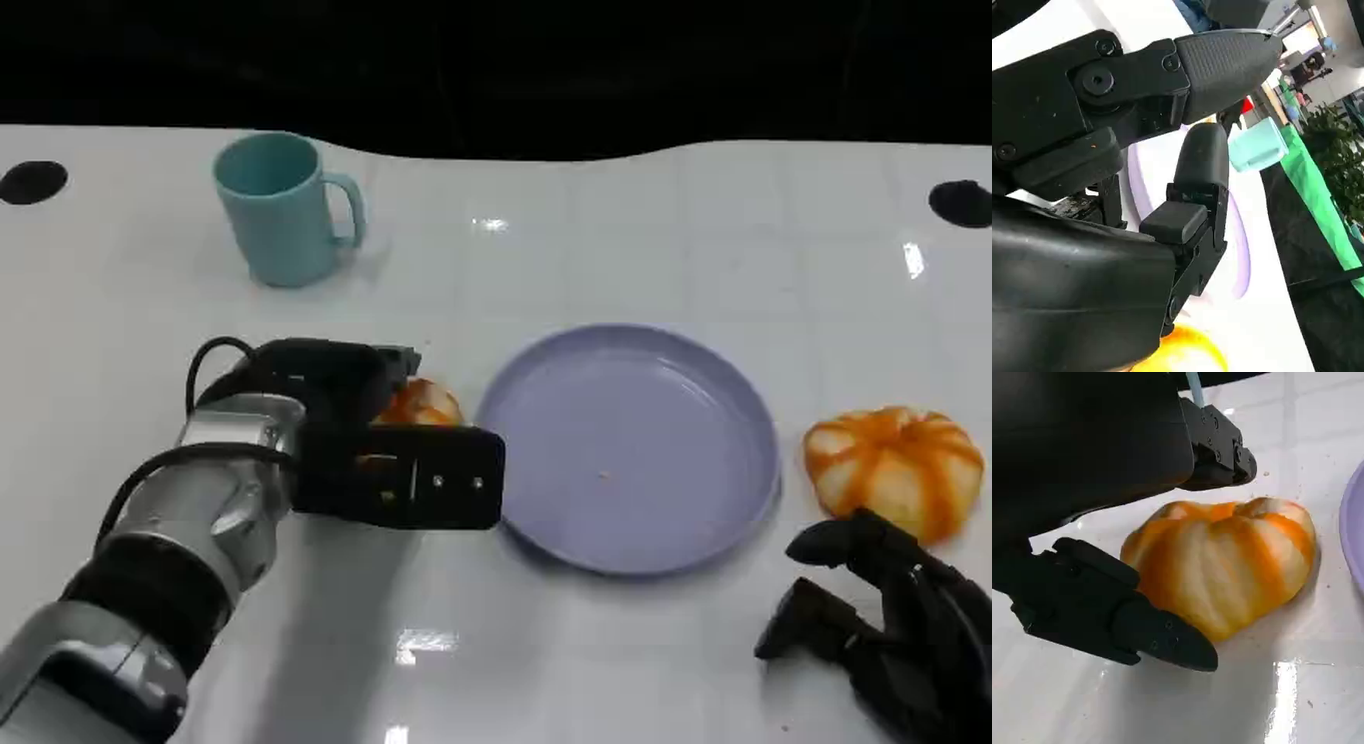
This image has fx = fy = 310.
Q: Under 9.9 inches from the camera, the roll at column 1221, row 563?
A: Yep.
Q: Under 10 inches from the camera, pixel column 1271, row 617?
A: Yep.
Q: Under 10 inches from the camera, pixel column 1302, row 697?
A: Yep.
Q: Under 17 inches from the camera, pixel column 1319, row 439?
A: Yep.
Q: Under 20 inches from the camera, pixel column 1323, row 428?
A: Yep.
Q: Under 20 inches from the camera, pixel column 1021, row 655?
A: Yep.
